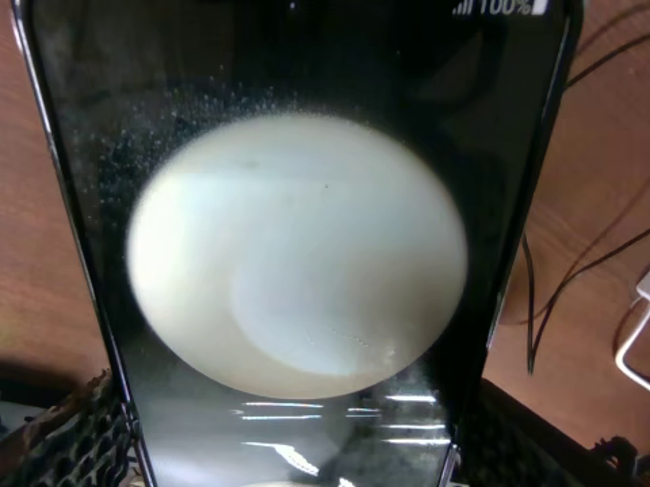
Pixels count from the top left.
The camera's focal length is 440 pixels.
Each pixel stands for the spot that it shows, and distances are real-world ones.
[request] Based on this photo, what's the distance between the spot at (x=94, y=20) and the spot at (x=620, y=198)?
[reply] about 54.1 centimetres
[request] What's the distance from my viewpoint to the spot at (x=94, y=323)?
[reply] about 36.8 centimetres
[request] What's the depth to the spot at (x=94, y=20)?
[reply] about 6.1 centimetres
[request] What distance is there between the spot at (x=519, y=79) and the spot at (x=83, y=227)?
[reply] about 7.5 centimetres
